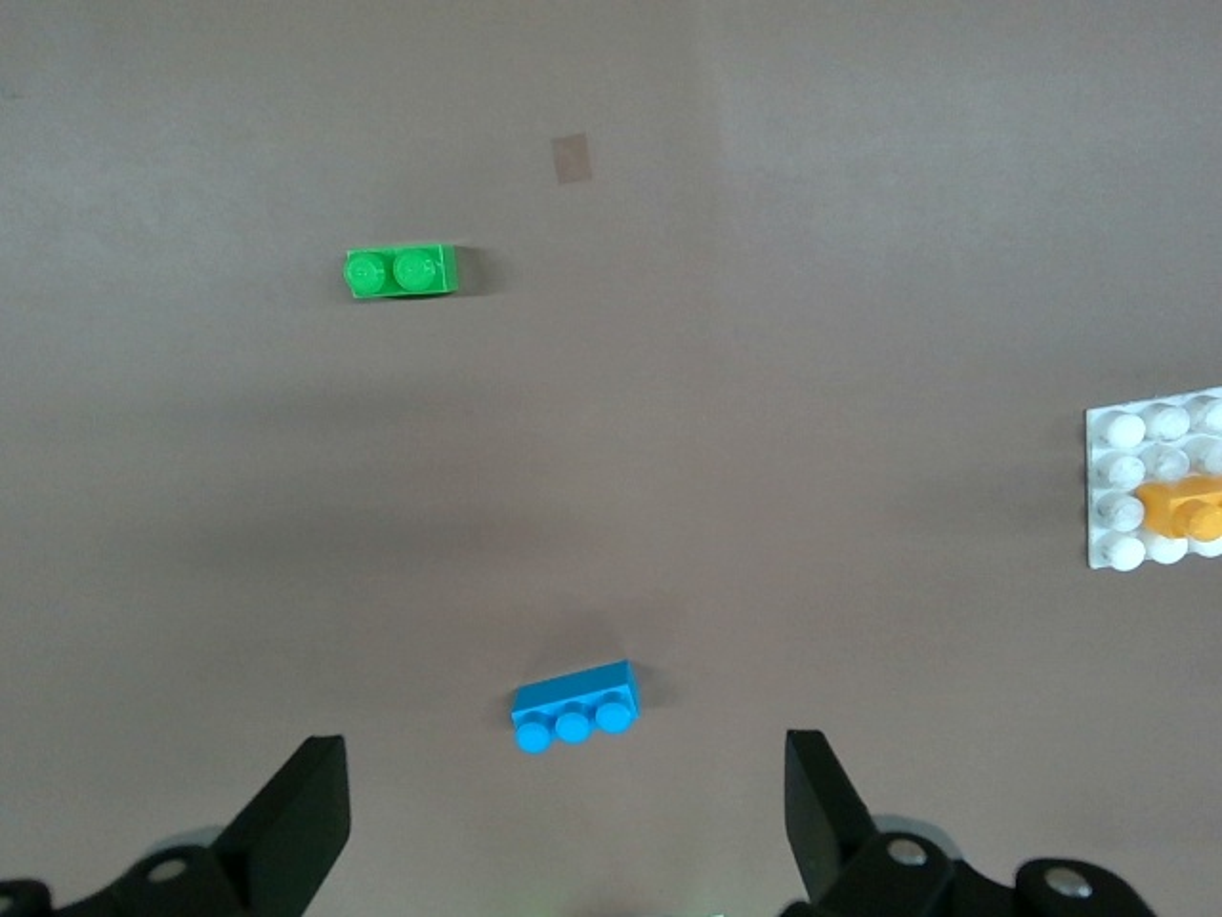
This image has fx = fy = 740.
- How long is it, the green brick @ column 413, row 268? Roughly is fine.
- Around 3 in, longest side.
